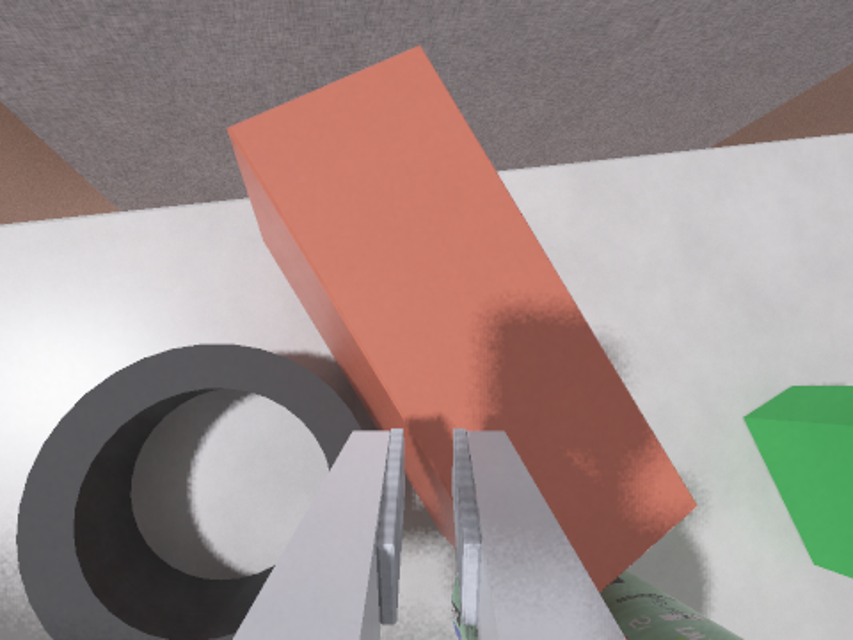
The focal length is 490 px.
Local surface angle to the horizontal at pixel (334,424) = 0 deg
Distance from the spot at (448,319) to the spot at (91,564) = 5.3 inches
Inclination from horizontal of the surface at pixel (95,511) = 90 deg
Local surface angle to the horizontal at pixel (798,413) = 89 deg
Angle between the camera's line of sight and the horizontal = 75 deg
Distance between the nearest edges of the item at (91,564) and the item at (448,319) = 0.3 inches
